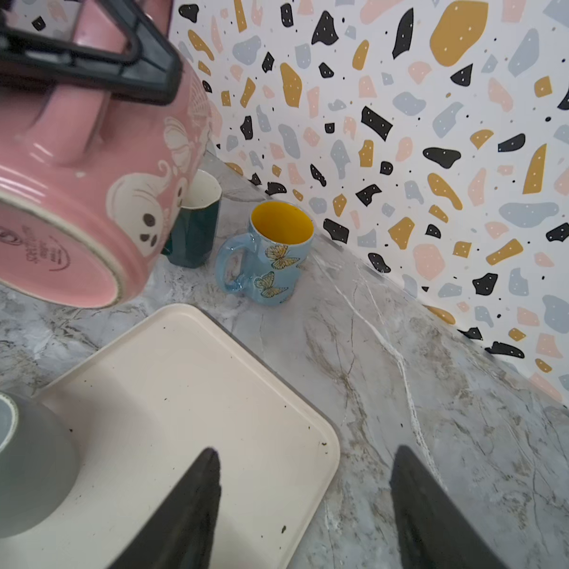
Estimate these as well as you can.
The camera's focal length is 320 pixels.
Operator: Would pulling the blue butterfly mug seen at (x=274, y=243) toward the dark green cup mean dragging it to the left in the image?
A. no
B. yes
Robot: B
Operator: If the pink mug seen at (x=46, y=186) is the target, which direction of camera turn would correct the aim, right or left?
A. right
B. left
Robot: B
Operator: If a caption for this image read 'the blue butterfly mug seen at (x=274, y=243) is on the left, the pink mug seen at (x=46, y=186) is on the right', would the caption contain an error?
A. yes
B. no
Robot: A
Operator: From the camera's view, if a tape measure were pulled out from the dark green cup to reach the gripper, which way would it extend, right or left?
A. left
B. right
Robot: B
